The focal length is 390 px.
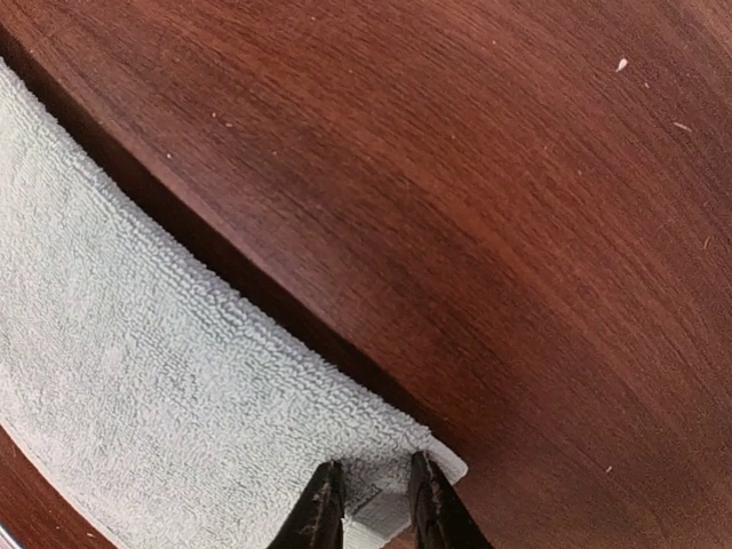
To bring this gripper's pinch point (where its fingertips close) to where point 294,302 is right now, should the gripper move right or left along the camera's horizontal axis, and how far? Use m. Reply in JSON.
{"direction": "left", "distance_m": 0.020}

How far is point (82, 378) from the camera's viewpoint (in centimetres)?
9.6

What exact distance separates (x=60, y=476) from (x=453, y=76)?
0.194 metres

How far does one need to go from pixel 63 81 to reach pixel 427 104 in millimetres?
121

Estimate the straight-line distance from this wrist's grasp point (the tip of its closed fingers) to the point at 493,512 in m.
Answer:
0.038

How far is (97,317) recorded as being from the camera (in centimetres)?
9.2

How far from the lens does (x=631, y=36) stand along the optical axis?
0.073 m

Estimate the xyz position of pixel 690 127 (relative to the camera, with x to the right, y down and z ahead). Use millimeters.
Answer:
(86, -39, 75)

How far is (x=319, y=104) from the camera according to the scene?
85 millimetres

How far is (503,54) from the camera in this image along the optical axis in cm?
7.9

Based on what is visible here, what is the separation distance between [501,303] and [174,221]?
0.278 feet

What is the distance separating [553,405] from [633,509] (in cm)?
5.9

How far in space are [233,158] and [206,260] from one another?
0.087 feet

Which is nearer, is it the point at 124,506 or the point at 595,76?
the point at 595,76

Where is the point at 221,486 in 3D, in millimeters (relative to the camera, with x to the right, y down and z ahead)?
(-44, 62, 95)

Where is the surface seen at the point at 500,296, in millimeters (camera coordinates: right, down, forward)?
(30, 6, 87)

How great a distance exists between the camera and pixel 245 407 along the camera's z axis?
0.090 m

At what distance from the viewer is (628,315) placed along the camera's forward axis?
3.29 inches

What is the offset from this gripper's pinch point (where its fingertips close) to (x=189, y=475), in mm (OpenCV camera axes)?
(-56, 6, 3)

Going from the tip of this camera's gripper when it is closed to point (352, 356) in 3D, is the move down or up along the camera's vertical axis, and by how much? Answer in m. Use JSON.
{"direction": "up", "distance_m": 0.034}

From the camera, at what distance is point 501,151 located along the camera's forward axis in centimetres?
8.2

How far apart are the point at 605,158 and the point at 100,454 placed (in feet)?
0.575

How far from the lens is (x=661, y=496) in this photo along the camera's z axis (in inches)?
3.50
